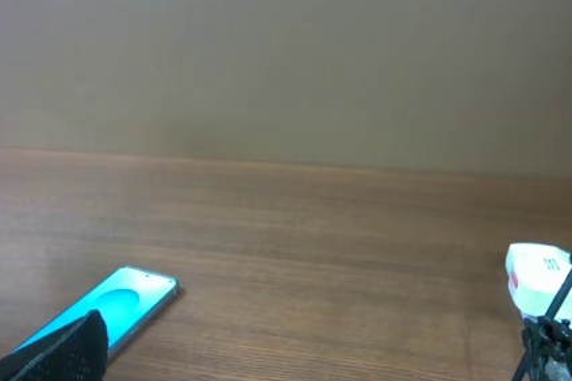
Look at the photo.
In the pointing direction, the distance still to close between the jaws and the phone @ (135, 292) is 22.9cm.
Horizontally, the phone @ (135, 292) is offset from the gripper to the left.
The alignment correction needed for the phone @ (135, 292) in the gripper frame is 16.0cm left and 17.5cm down.
